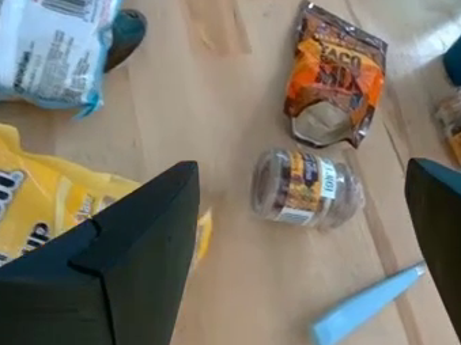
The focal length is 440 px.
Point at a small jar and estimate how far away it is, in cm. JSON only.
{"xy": [308, 190], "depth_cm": 24.1}
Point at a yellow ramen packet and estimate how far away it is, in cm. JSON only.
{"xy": [33, 193], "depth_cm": 19.0}
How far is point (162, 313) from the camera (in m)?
0.08
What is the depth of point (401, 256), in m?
0.29
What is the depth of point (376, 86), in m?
0.32
